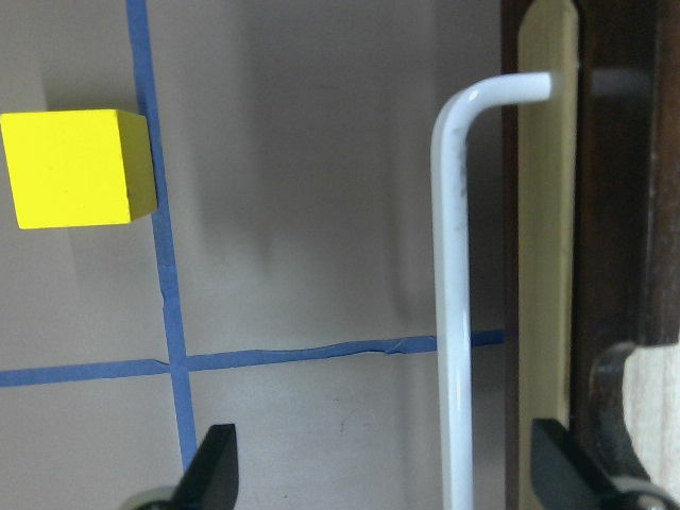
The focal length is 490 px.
When the wrist drifts right in the image from above the white handle, is it going toward or away from the yellow block @ (81, 169)? -> away from
If the arm picks up the white handle and sets it down on the yellow block @ (81, 169), is its sideways motion in the image leftward? -> yes
In a depth map coloured red for near and blue for far, would the white handle be bluer than the yellow block @ (81, 169)? -> no
